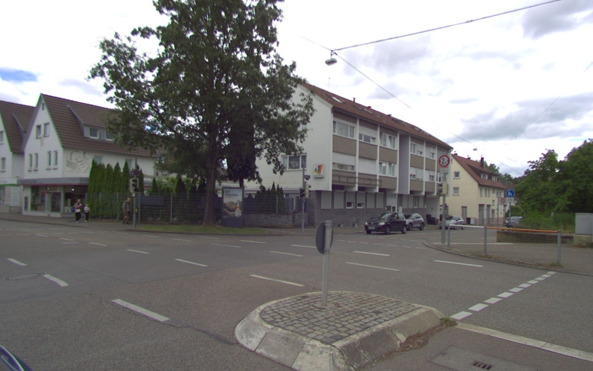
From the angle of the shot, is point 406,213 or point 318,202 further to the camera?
point 406,213

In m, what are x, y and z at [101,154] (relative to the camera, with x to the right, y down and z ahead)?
(-18.90, -2.94, 35.93)

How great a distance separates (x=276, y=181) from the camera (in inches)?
1336

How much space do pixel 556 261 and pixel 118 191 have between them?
89.4 feet

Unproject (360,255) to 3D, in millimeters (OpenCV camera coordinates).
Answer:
(2115, 2254, 11814)

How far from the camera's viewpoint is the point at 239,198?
2289cm

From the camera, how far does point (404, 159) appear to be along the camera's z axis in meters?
41.4

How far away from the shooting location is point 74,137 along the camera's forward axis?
1371 inches

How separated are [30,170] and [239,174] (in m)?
25.4

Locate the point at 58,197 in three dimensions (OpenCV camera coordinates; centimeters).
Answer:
(-2582, 125, 4026)

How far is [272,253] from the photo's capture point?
38.6 feet

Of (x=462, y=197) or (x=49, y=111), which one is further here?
(x=462, y=197)

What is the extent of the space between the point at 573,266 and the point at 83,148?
3735 centimetres

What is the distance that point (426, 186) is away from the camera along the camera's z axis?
44.7m

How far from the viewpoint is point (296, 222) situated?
29880 millimetres

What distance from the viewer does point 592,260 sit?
415 inches

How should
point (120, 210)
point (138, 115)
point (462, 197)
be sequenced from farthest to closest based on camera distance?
point (462, 197) > point (120, 210) > point (138, 115)

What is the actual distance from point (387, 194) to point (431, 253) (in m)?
26.7

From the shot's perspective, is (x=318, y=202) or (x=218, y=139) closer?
(x=218, y=139)

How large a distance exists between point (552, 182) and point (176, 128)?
23.2 meters

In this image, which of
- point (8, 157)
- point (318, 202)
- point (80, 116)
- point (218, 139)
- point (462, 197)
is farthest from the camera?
point (462, 197)

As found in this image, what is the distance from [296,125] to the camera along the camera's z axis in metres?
21.1

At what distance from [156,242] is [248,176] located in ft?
37.2
